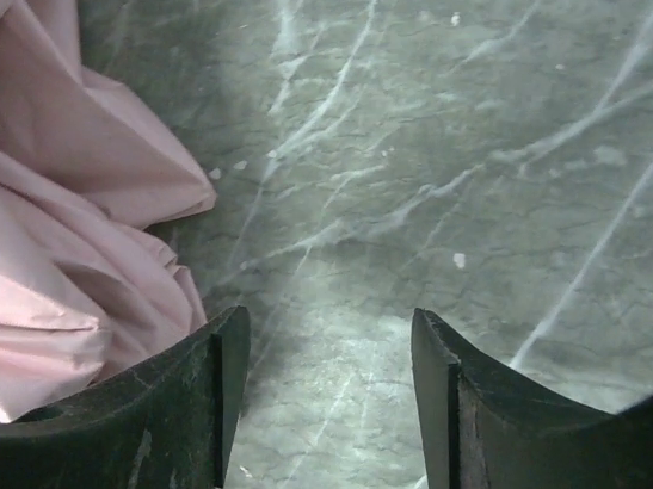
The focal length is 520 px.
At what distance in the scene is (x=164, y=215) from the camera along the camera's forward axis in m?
0.192

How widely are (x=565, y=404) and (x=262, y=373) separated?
0.141 metres

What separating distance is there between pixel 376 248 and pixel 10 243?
106 millimetres

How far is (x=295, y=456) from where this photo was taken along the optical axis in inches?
7.93

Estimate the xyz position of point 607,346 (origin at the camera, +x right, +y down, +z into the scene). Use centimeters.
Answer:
(8.9, 3.2, 15.8)

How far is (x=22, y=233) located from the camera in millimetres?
132

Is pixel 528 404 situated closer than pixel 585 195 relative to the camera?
Yes

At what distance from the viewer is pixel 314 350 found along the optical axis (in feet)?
0.629

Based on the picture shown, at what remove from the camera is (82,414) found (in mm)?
75

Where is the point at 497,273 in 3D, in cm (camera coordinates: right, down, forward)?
(5.6, 1.0, 16.6)

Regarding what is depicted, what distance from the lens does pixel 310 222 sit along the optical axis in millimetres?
185

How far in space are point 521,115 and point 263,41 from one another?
9.0 cm

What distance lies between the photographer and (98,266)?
0.148 meters

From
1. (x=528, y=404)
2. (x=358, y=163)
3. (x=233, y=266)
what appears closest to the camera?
(x=528, y=404)

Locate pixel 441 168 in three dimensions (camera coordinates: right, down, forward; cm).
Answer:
(3.7, -2.5, 16.7)

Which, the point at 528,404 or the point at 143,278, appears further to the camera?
the point at 143,278

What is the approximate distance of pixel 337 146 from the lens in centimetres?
17.7

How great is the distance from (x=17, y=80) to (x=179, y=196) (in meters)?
0.059

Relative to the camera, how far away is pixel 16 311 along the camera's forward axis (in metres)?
0.129

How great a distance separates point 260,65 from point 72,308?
102 mm

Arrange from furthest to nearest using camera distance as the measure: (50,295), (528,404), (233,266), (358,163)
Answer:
(233,266) > (358,163) > (50,295) > (528,404)

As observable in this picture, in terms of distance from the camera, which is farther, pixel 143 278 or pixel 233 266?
pixel 233 266

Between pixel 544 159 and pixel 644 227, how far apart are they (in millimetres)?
35
